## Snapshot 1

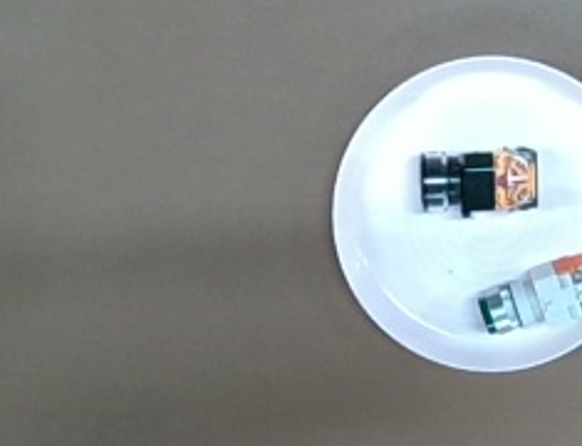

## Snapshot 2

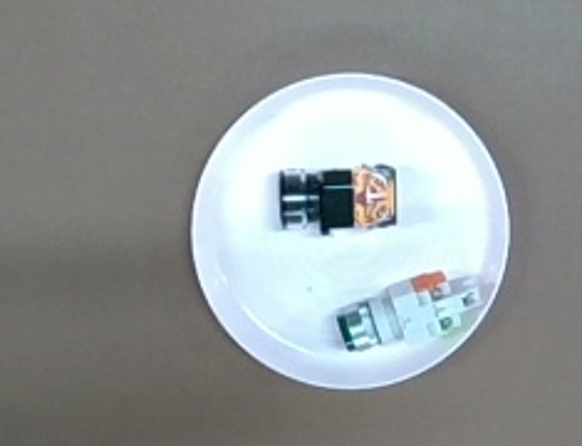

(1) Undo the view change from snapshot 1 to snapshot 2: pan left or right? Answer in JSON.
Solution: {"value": "left"}
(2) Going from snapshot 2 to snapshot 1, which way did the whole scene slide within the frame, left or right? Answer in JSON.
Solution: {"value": "right"}
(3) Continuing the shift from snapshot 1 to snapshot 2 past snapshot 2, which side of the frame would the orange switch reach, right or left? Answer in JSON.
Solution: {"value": "left"}
